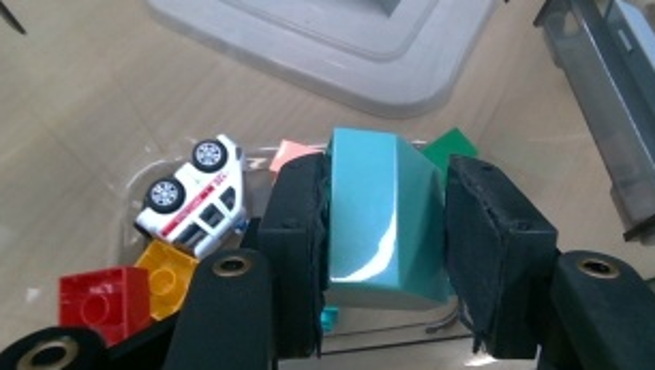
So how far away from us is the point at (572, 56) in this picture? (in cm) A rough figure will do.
About 17 centimeters.
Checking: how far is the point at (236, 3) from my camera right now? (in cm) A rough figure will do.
About 20 centimeters.
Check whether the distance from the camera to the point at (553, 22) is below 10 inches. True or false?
True.
